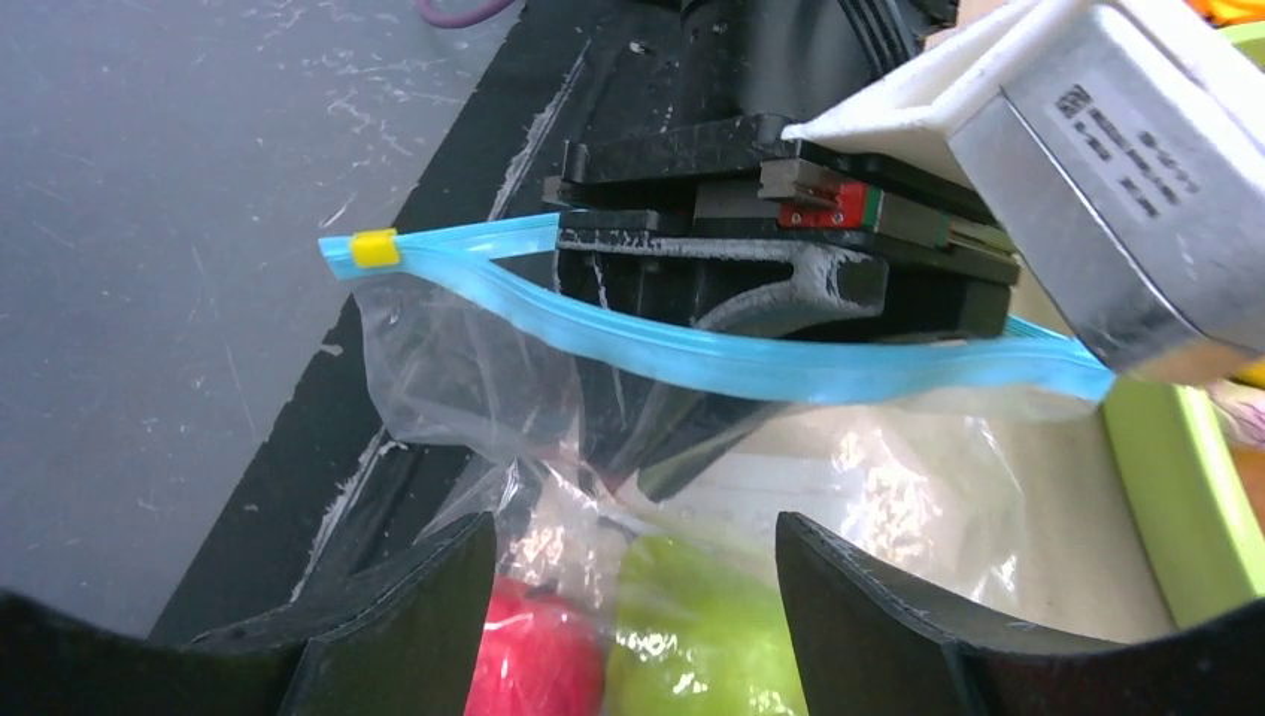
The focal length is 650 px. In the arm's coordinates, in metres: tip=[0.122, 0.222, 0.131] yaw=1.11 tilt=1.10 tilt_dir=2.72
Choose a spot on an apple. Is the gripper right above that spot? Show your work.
Apple: pixel (700, 663)
Where the gripper would land: (658, 565)
Offset right in the picture ~ 0.014 m
Offset up in the picture ~ -0.033 m
Picture right, in the arm's axes = (cos(yaw), sin(yaw)) = (cos(1.11), sin(1.11)) = (0.445, 0.896)
Picture up, in the arm's axes = (-sin(yaw), cos(yaw)) = (-0.896, 0.445)
Move = offset right * picture right + offset up * picture up = 0.014 * (0.445, 0.896) + (-0.033) * (-0.896, 0.445) = (0.036, -0.002) m
New position = tip + move = (0.122, 0.222) + (0.036, -0.002) = (0.158, 0.220) m
Length of the move = sqrt(0.036**2 + (-0.002)**2) = 0.036 m
Lined up (within 0.02 m)? 0.036 >= 0.02, so no
